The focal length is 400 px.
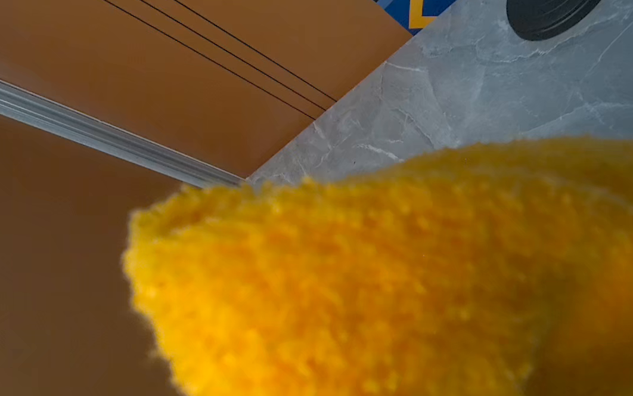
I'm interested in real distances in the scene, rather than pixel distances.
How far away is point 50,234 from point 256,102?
1.492 feet

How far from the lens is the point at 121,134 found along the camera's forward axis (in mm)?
953

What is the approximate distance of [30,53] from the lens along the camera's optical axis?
0.788 meters

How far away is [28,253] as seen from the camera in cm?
82.8

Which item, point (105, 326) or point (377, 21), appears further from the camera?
point (105, 326)

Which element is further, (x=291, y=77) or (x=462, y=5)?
(x=291, y=77)

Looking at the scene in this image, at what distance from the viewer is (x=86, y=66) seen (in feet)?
2.614

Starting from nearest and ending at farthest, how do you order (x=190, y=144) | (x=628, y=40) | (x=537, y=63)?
(x=628, y=40), (x=537, y=63), (x=190, y=144)

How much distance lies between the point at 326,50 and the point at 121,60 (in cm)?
36.1

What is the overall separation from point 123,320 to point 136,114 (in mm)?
388

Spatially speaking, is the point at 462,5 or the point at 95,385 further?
the point at 95,385

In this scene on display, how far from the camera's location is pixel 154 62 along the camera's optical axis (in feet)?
2.514

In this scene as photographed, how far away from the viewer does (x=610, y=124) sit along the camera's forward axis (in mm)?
304

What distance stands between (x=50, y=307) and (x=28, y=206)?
18.3 centimetres

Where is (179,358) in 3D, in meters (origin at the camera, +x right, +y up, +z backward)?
(-0.016, -0.019, -0.052)

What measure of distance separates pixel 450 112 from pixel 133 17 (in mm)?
511

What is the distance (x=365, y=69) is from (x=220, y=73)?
0.258 meters

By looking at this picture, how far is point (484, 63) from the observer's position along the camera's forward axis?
0.457 m

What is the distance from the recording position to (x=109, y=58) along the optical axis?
0.770 meters

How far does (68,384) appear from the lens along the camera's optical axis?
0.791 m

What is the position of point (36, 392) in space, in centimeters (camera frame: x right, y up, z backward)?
(-47.4, -31.7, -76.8)

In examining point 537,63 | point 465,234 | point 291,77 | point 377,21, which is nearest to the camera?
point 465,234

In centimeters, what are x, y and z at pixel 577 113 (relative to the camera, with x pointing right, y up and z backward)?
(23.7, 7.2, -33.4)
